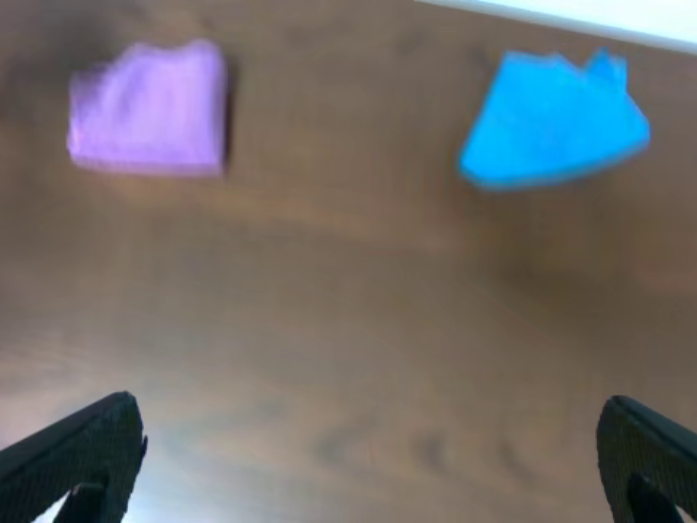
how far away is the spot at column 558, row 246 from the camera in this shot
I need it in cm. 51 centimeters
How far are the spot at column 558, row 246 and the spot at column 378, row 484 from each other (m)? 0.31 meters
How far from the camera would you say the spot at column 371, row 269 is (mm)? 483 millimeters
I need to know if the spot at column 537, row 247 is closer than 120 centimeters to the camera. yes
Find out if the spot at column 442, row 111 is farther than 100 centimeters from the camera no
